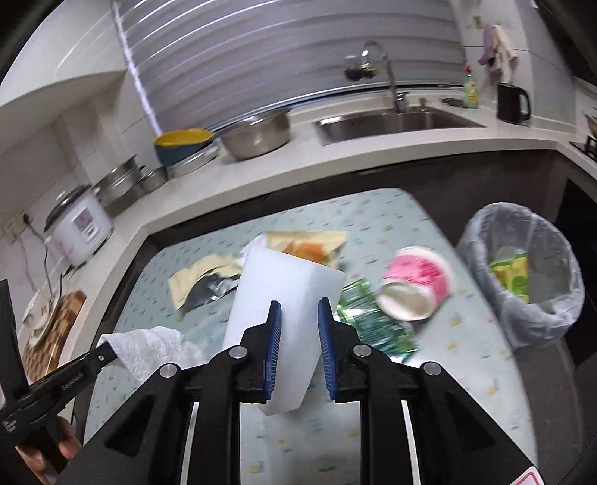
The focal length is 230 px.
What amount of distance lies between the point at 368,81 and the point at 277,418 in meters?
1.207

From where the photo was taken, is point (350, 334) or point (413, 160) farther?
point (413, 160)

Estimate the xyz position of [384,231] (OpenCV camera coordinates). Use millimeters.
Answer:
(138, -32, 362)

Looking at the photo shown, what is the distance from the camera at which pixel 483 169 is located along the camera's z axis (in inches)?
19.44

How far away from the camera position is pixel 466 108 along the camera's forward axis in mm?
699

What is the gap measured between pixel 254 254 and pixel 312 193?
0.428 meters

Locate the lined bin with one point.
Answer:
(522, 276)

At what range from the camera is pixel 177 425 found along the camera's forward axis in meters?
0.047

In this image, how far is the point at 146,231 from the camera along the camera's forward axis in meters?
0.575

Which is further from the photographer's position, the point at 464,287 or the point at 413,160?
the point at 413,160

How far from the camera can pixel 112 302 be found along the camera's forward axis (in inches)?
15.84

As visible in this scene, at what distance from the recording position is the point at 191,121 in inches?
35.73

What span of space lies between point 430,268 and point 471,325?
0.296 ft

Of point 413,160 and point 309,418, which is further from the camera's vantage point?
point 413,160

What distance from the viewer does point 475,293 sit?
0.747 feet

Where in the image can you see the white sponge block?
(284, 299)

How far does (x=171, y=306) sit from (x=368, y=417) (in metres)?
0.426

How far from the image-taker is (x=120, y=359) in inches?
6.40

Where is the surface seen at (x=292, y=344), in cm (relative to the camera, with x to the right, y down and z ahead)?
(-0.4, 5.2, 12.3)

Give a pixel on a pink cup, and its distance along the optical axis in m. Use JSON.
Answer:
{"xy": [418, 284], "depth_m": 0.197}
